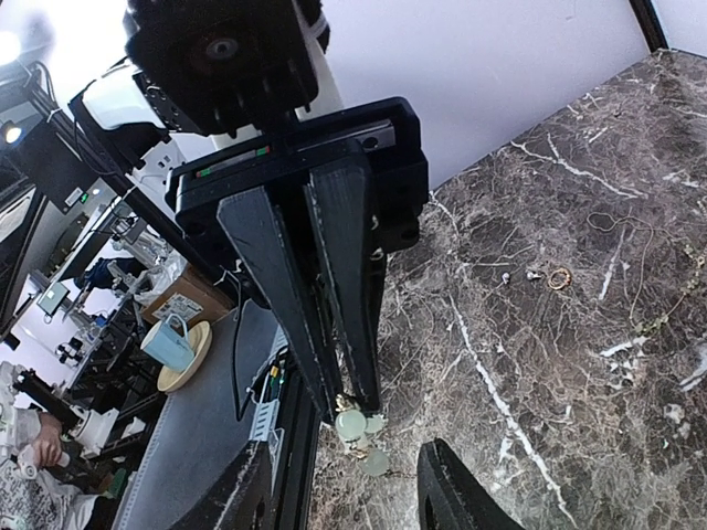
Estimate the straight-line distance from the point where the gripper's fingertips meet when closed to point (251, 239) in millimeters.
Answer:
71

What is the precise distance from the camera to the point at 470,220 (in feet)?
1.59

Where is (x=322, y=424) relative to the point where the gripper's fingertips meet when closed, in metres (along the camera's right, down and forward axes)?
(-0.024, 0.127, 0.309)

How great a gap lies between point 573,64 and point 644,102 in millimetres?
173

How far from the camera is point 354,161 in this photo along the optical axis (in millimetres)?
119

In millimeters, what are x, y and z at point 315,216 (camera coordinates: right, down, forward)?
(-9, -15, 116)

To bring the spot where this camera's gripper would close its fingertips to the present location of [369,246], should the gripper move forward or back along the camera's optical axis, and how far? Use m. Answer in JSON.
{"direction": "forward", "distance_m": 0.021}

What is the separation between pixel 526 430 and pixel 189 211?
0.885 ft

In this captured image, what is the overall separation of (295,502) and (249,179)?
0.35m

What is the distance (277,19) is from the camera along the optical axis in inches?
2.67

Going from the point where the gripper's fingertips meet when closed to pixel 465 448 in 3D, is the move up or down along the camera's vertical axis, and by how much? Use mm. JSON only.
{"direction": "down", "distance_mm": 96}

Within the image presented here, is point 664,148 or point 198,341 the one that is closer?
point 664,148

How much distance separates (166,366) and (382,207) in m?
0.78

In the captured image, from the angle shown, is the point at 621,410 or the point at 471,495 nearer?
the point at 471,495

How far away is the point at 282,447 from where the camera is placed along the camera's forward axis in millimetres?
414

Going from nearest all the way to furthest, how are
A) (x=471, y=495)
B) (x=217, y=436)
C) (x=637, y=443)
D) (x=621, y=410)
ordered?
(x=471, y=495) < (x=637, y=443) < (x=621, y=410) < (x=217, y=436)

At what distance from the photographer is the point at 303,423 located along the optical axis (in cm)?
42.2

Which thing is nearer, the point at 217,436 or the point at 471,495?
the point at 471,495

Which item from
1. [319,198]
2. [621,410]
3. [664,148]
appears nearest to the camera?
[319,198]

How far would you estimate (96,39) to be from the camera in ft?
1.69

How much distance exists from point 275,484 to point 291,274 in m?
0.36

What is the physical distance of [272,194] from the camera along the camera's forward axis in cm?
12.6

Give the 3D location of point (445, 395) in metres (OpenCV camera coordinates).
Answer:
(0.093, 0.118, 0.322)

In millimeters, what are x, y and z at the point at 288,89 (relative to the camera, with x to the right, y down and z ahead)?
(-14, -45, 89)

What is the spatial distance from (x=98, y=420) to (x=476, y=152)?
1122 mm

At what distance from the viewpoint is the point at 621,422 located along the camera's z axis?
0.643 feet

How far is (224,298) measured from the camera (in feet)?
2.79
